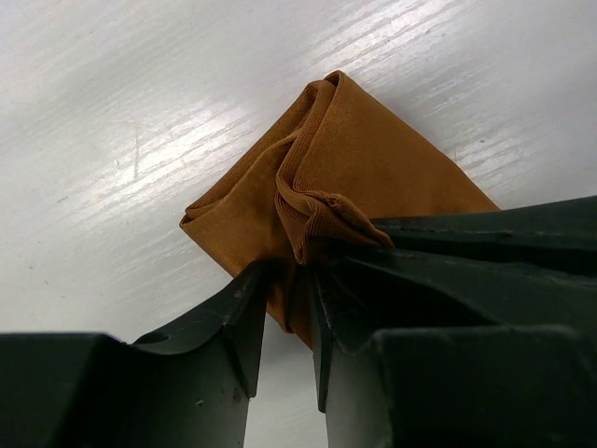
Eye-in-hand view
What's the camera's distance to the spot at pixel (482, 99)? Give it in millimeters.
140 mm
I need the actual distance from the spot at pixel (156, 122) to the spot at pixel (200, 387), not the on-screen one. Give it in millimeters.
111 mm
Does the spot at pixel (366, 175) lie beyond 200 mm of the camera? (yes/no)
No
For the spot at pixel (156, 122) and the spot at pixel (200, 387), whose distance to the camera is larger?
The spot at pixel (156, 122)
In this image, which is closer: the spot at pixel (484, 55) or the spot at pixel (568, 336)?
The spot at pixel (568, 336)
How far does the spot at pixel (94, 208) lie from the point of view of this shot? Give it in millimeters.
148 mm
